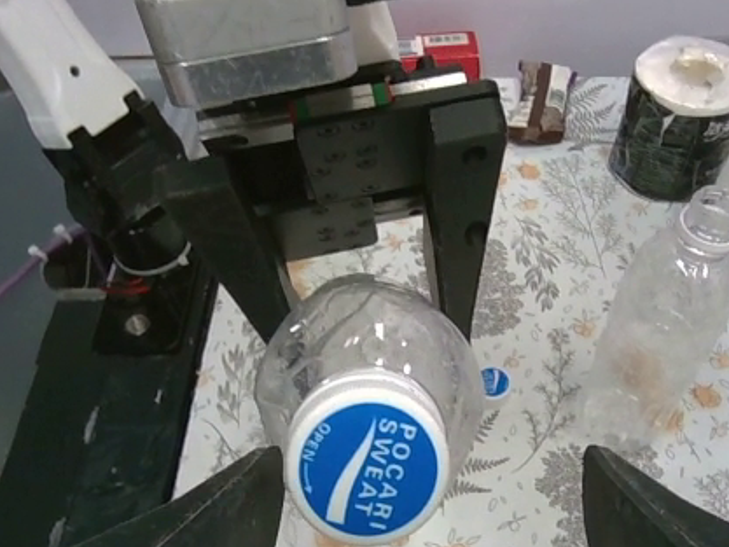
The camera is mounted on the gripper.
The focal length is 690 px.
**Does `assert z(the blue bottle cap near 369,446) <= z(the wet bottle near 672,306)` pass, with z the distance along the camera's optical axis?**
yes

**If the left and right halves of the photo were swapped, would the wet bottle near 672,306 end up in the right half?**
no

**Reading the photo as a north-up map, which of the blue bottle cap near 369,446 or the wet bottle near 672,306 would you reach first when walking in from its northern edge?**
the wet bottle

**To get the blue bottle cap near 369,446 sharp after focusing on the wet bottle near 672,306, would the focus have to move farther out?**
no

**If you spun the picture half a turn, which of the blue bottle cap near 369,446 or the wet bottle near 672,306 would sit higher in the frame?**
the blue bottle cap

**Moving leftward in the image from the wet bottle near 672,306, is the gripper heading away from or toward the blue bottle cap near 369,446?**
toward

